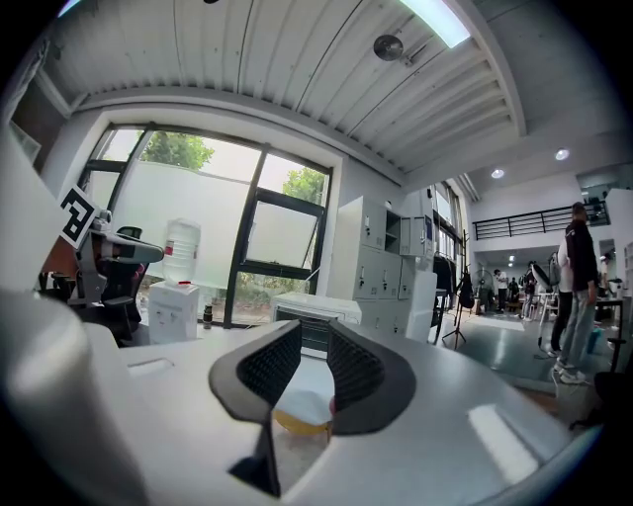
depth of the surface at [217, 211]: 5 feet
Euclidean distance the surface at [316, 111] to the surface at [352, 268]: 6 feet
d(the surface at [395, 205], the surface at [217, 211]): 8 feet
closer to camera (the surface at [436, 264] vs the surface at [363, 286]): the surface at [363, 286]
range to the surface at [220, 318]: 4 feet
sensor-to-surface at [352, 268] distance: 4 feet
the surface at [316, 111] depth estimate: 4 feet
